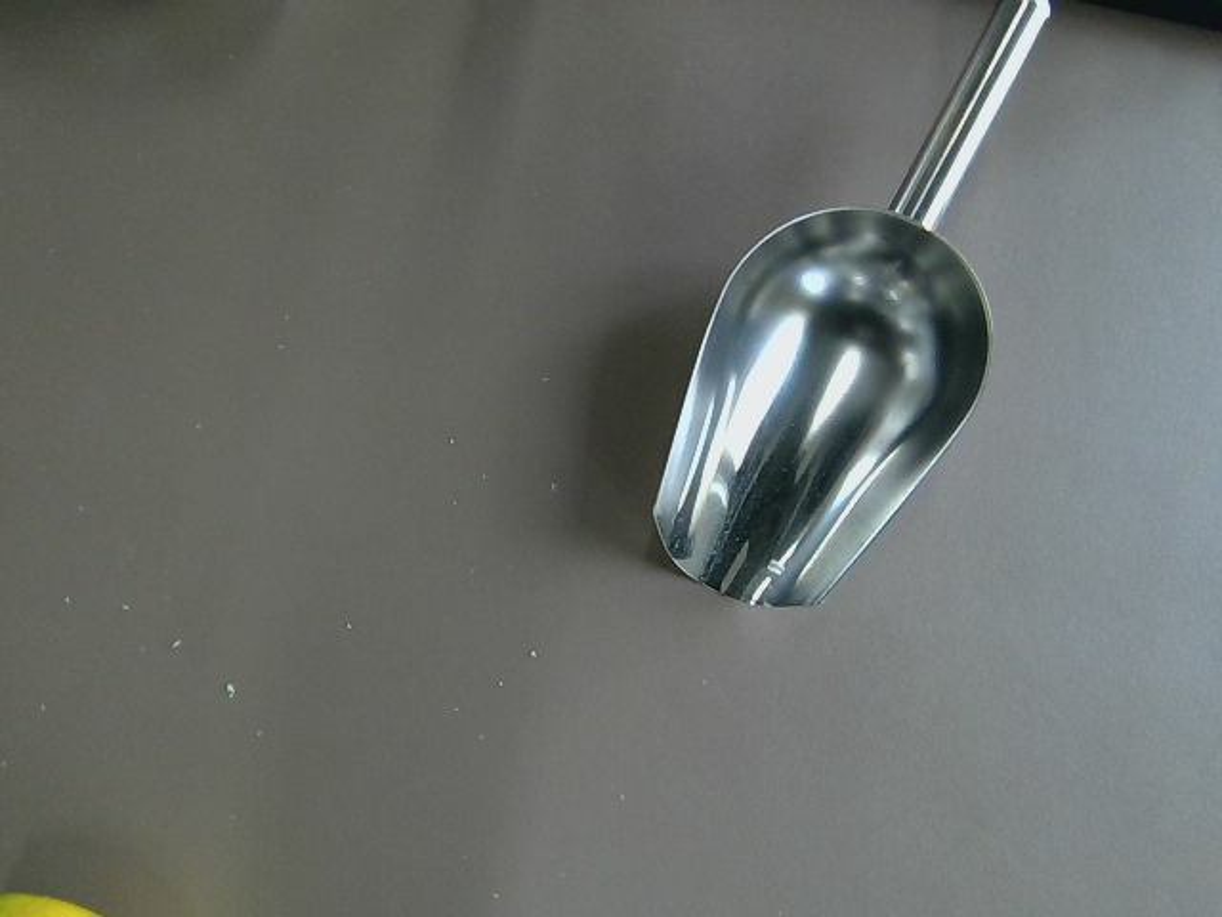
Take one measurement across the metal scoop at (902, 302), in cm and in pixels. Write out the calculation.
Physical size ≈ 8.6 cm
Endpoints: (751, 252), (988, 331)
Size in pixels = √((988 − 751)² + (331 − 252)²) = 250 px
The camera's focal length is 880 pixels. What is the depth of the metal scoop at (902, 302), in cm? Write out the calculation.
Depth = focal length × physical size ÷ size in pixels = 880 × 8.6 ÷ 250 = 30.3 cm
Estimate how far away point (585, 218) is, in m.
0.356
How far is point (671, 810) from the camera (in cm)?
32.2
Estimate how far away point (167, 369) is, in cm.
34.5
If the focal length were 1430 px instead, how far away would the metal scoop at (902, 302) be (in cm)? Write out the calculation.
Depth = focal length × physical size ÷ size in pixels = 1430 × 8.6 ÷ 250 = 49.2 cm
